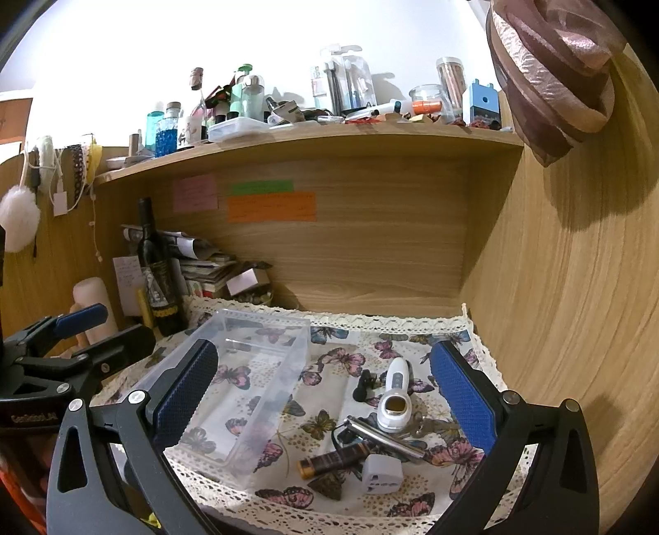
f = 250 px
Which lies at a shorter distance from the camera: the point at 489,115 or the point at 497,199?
The point at 489,115
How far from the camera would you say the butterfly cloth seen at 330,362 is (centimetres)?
Around 39.2 centimetres
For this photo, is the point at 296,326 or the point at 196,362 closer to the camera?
The point at 196,362
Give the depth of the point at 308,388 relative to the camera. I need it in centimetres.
Around 33.8 centimetres
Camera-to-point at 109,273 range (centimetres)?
Around 43.2 centimetres
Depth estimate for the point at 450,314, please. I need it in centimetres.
Around 51.7 centimetres
